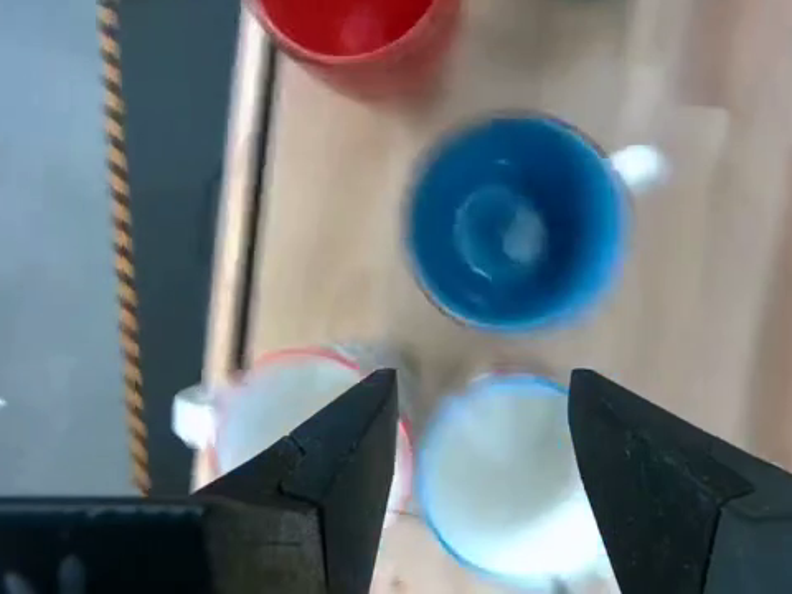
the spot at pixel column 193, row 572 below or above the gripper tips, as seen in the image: Below
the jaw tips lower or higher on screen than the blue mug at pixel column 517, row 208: Lower
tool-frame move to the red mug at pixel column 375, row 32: Left by 50 mm, then up by 96 mm, then forward by 241 mm
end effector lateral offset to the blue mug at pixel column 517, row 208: Right by 31 mm
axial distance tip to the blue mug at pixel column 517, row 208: 207 mm
